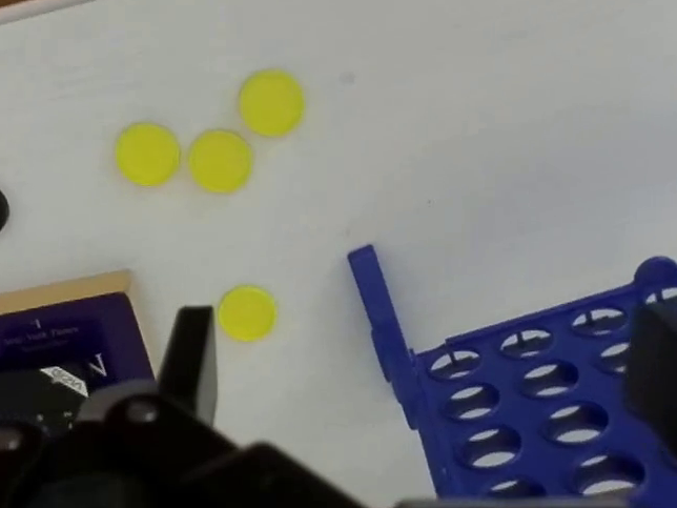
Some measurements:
The distance from the surface at <248, 63> to the surface at <504, 62> is 0.126 m.
The distance from the surface at <129, 6> to the surface at <382, 29> is 0.122 m.
The distance from the surface at <552, 465> to the surface at <222, 129> is 0.217 m.
The surface at <56, 5> appears at a camera distance of 0.361 m.
